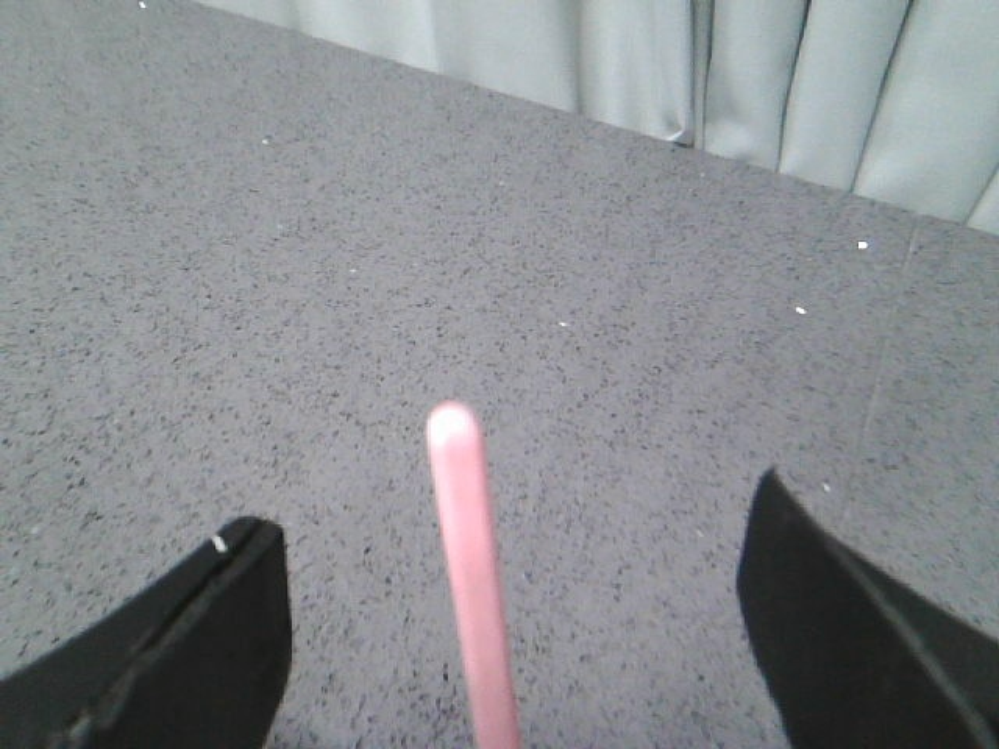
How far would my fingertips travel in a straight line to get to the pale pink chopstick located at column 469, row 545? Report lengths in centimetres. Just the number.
1.0
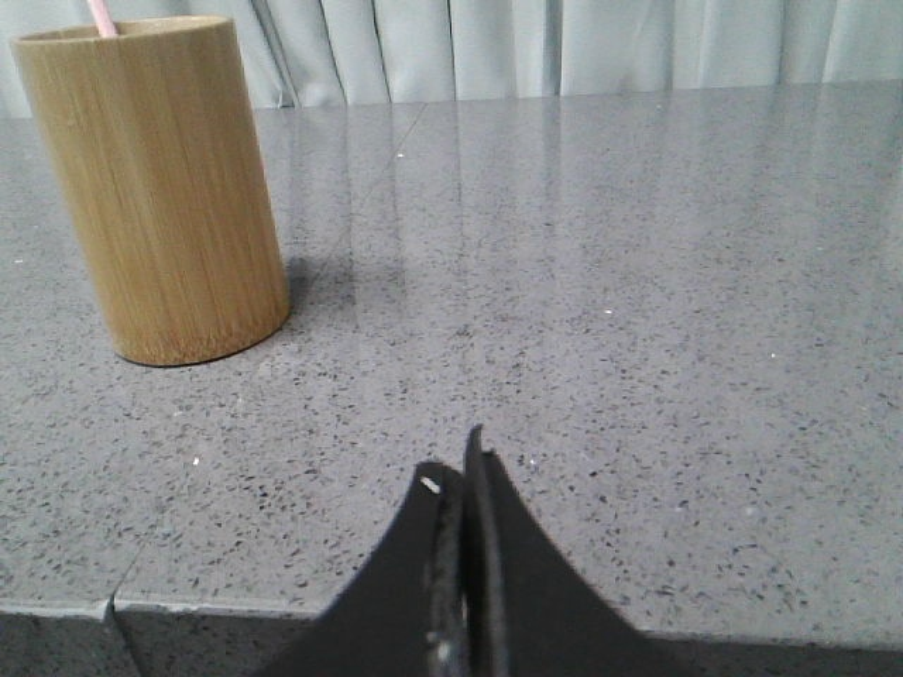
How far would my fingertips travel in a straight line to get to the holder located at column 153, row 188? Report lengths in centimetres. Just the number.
20.1
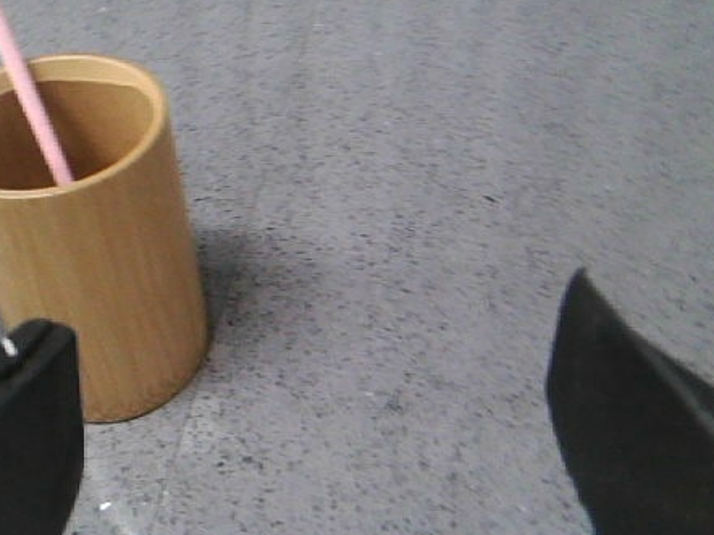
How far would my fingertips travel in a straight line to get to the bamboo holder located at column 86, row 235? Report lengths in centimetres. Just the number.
16.3
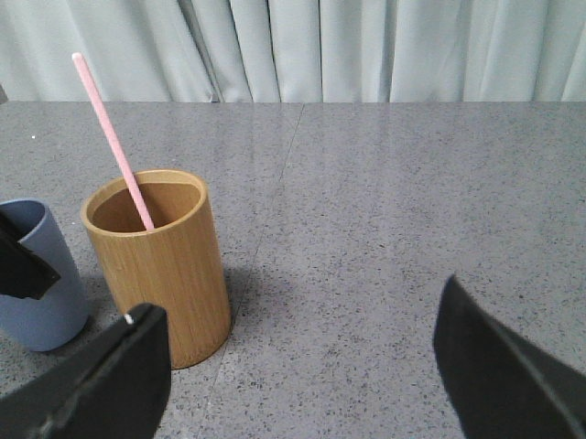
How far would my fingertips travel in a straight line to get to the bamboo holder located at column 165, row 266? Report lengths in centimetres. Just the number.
19.1
